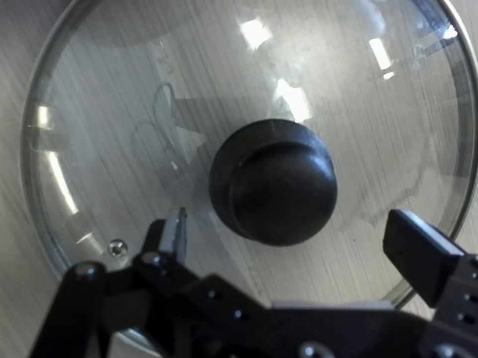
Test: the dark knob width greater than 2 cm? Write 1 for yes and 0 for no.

1

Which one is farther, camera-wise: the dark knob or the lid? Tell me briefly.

The lid sits farther back.

